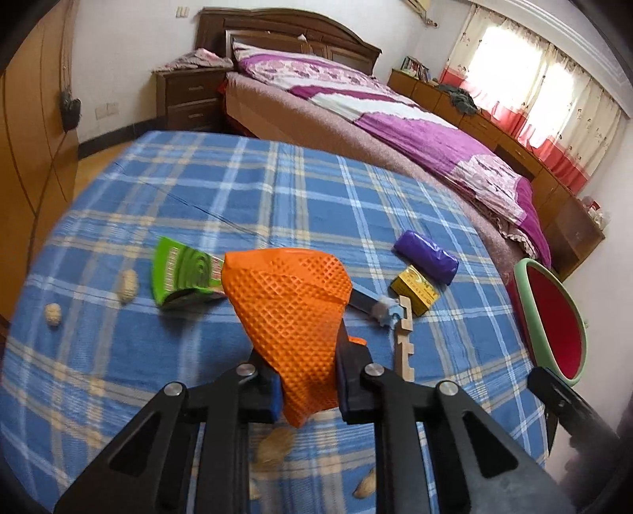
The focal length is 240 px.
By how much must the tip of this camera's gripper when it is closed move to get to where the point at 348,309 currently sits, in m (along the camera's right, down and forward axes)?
(0.027, 0.003, 0.057)

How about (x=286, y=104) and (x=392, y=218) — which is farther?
(x=286, y=104)

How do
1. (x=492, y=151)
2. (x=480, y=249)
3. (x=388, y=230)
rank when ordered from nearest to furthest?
(x=388, y=230) < (x=480, y=249) < (x=492, y=151)

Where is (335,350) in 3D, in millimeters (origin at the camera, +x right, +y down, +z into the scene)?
(9, 36, 94)

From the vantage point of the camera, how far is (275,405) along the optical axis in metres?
0.069

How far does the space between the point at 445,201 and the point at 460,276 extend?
0.192m

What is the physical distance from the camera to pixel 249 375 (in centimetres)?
7.6

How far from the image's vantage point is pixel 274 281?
94 millimetres

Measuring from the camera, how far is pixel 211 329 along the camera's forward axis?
0.486 feet

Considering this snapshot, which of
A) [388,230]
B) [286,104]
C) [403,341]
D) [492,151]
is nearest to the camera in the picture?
[403,341]

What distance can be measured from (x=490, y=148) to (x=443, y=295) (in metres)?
2.999

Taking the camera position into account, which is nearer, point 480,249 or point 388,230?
point 388,230

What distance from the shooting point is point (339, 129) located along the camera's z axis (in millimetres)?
829

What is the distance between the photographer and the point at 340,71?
5.227 feet

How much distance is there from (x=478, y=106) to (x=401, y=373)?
3586 mm

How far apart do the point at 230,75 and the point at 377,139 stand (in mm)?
1126

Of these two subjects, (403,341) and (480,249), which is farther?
(480,249)

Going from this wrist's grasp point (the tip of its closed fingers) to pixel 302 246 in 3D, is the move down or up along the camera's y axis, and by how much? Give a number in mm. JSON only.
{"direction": "up", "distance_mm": 49}

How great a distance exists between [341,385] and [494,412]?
20.3cm

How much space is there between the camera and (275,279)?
95 mm

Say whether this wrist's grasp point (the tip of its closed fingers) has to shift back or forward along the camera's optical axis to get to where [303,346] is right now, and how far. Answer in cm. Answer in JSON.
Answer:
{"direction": "back", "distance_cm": 4.4}

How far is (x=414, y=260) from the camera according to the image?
24.1cm

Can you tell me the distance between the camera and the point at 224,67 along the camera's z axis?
110.4 cm

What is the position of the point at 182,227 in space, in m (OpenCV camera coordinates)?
(-0.118, -0.030, 0.194)

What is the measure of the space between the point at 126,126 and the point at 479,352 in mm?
2052

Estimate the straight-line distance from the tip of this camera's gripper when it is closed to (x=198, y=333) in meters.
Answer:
0.078

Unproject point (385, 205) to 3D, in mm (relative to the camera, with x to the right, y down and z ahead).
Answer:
(94, -74, 305)
